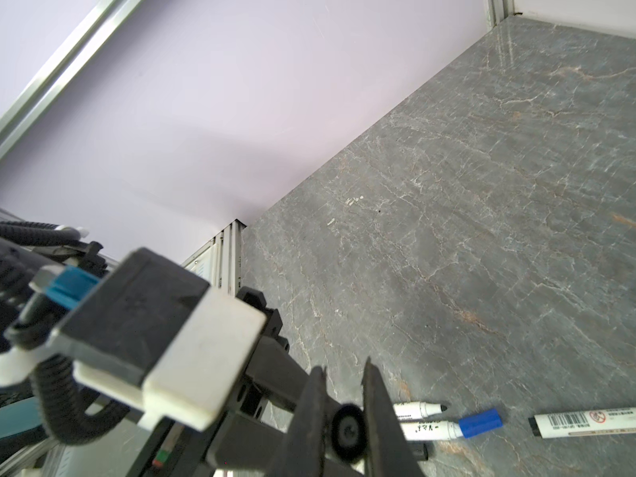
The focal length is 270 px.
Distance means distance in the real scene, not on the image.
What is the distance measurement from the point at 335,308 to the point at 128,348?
329 millimetres

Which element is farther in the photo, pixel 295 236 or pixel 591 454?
pixel 295 236

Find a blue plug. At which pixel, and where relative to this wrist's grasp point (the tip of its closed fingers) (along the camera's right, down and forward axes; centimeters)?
[74,285], offset (-8.2, -3.4, -0.6)

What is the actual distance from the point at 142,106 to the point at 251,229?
29.2cm

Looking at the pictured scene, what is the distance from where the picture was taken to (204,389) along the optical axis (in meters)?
0.077

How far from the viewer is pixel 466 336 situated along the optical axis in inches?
10.58

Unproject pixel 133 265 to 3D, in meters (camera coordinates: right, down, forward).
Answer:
(-0.053, 0.007, 0.084)

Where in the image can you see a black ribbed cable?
(48, 396)

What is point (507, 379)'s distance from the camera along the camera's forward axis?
0.765ft

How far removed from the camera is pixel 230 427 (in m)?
0.128

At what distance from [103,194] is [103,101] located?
0.615ft

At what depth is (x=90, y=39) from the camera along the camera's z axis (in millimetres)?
419

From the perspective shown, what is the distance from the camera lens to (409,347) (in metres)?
0.300

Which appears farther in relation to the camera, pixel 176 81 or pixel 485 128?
pixel 176 81

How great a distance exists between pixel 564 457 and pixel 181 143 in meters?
0.673

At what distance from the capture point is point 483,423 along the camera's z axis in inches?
8.73

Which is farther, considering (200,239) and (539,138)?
(200,239)

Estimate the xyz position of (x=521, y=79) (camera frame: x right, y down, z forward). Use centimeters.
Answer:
(31.5, -23.1, 37.8)

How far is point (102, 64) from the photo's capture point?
0.459 m
